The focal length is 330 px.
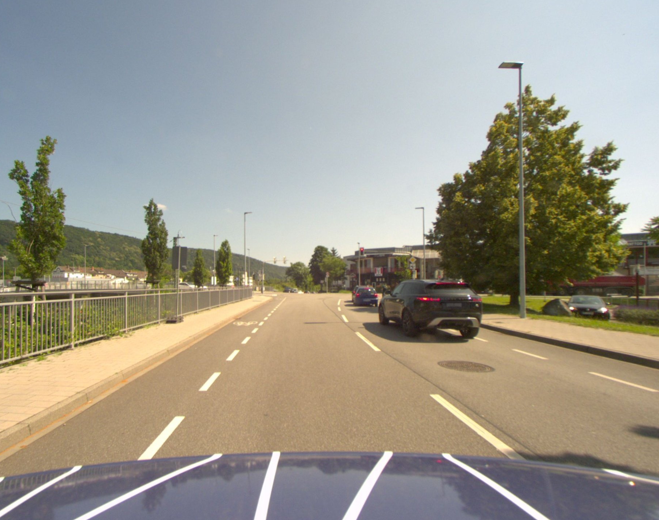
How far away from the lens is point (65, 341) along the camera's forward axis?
6.24 m

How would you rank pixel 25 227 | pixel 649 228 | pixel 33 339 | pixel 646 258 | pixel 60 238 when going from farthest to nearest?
pixel 646 258 → pixel 649 228 → pixel 60 238 → pixel 25 227 → pixel 33 339

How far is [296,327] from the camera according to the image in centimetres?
1262

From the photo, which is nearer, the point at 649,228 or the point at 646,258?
the point at 649,228

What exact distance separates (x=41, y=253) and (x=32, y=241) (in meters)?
0.49

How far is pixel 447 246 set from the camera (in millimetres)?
20857

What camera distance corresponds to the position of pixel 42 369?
5.23 metres

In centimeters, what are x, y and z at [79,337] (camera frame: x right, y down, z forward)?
(-588, 180, 684)

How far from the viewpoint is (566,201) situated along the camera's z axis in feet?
59.1

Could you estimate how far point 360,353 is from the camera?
26.5 ft

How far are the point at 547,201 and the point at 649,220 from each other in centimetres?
2448

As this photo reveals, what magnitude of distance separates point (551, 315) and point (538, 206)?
17.5ft

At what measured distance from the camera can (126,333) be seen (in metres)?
8.90

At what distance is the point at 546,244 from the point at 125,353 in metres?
18.4

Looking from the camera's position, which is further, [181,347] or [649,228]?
[649,228]

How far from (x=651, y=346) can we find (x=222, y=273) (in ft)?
83.0

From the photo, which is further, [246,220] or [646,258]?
[646,258]

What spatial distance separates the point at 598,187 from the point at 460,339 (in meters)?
13.5

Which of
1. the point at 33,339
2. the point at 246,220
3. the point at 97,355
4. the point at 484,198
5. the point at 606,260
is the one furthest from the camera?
the point at 246,220

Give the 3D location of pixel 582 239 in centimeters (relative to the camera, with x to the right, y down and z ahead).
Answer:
(1139, -84, 1760)

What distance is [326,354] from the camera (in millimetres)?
7894

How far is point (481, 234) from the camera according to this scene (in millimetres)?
21127

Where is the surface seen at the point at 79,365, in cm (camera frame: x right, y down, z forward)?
(-493, 206, 567)
